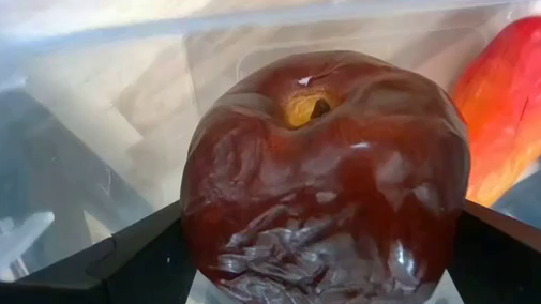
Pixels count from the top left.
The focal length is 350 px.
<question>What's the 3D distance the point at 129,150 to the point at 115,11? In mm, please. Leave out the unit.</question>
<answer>82</answer>
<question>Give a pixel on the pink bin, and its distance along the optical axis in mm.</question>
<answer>not found</answer>
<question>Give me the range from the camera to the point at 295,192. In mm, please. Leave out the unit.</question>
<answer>73</answer>
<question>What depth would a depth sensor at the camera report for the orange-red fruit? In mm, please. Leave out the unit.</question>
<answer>169</answer>
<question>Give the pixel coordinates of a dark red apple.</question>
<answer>325,186</answer>
